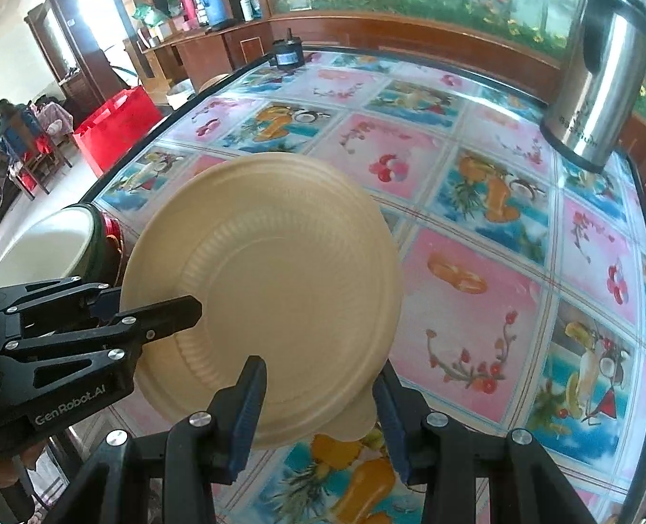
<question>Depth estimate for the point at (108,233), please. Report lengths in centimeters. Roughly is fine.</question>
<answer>approximately 23 centimeters</answer>
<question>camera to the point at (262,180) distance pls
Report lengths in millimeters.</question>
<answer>approximately 155 millimeters</answer>
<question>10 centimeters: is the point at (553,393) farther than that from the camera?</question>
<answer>yes</answer>
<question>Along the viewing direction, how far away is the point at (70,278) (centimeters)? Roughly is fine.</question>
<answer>approximately 14 centimeters</answer>
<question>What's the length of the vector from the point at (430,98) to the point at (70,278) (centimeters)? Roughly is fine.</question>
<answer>approximately 48 centimeters</answer>
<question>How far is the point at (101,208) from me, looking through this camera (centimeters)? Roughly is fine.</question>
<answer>approximately 34 centimeters</answer>
